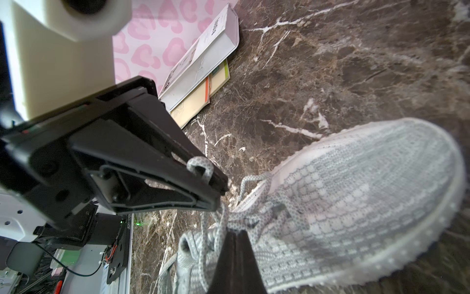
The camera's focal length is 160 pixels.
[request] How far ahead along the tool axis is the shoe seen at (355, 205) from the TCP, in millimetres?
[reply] I'd say 12 mm.
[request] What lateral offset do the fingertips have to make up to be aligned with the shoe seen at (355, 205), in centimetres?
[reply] 7.2 cm right, more or less.
